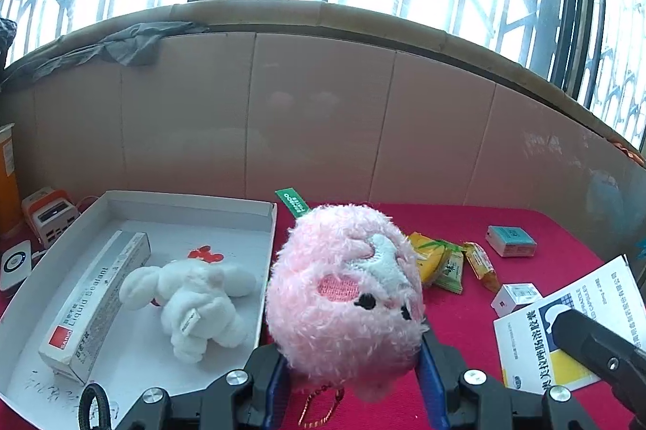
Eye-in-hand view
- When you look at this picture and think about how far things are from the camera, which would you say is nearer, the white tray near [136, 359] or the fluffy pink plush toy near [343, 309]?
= fluffy pink plush toy
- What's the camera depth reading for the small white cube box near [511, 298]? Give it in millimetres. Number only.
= 280
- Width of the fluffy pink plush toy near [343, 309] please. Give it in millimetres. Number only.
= 54
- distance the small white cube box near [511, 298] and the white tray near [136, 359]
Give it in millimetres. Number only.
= 359
